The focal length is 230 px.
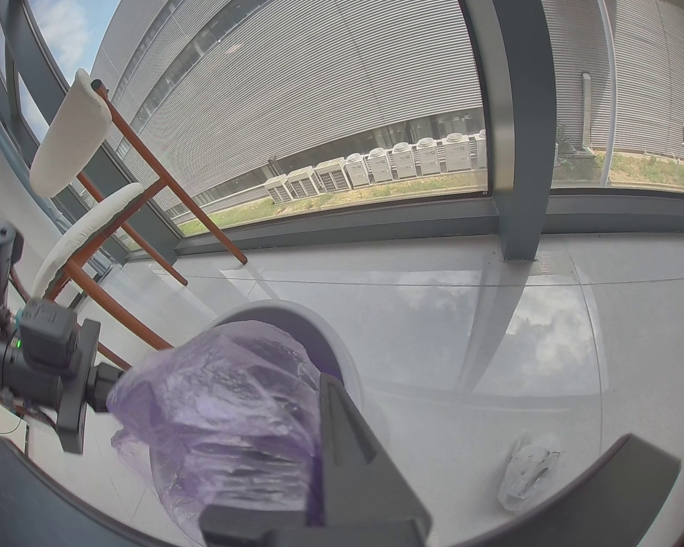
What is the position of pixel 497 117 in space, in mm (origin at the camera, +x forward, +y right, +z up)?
(289, 266, 250)

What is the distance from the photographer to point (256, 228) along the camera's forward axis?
783 millimetres

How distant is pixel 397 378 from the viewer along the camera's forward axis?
0.349 metres

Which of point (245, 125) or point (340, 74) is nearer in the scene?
point (340, 74)

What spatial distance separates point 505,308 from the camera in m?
0.347

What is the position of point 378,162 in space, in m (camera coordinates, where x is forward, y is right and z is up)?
(0.499, 0.091, 0.259)

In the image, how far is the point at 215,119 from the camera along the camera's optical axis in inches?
19.52

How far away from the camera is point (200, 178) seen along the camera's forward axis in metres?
0.695

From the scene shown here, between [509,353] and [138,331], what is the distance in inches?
25.83

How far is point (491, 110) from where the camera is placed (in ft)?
1.029

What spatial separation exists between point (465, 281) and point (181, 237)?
51.60 inches

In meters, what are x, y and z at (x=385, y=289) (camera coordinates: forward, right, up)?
(0.470, 0.090, -0.034)

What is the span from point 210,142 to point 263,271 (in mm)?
442

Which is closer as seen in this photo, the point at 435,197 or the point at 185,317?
the point at 435,197

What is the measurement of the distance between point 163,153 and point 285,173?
1.767 ft

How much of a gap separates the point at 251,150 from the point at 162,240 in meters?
0.830

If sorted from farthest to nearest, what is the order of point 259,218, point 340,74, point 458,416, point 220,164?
point 259,218 > point 220,164 > point 340,74 > point 458,416

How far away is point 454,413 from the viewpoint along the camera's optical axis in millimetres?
284

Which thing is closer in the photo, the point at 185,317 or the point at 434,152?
the point at 434,152

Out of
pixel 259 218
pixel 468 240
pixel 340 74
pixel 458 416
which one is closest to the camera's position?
pixel 458 416

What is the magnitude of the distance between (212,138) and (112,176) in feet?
2.334

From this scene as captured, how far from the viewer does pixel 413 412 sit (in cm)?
30.7

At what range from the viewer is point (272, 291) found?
1.956 ft
